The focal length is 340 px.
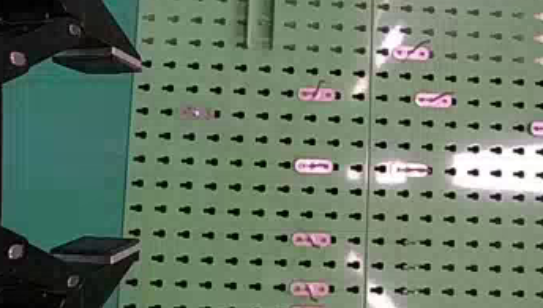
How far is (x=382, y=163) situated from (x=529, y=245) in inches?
15.04

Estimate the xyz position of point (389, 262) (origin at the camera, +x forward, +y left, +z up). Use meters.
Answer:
(0.743, -0.261, -0.242)

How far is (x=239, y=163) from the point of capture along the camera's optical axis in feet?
2.592

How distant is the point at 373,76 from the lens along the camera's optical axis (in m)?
0.766

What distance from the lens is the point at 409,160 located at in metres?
0.754

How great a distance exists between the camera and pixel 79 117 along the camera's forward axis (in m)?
0.769

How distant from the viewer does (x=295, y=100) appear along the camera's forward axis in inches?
30.17

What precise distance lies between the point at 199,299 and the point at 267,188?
283 millimetres

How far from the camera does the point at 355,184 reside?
2.470 ft

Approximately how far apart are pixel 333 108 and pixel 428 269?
1.384 feet

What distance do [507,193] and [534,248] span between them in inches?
5.41

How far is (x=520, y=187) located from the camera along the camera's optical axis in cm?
74.6

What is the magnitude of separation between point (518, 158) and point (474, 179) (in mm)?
116

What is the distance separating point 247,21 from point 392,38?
0.335 meters

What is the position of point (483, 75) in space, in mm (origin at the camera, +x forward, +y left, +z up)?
(761, -491, 183)

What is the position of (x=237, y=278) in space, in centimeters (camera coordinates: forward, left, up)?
(74.8, 7.3, -27.3)

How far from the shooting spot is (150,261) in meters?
0.752

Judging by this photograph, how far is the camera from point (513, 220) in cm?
76.3
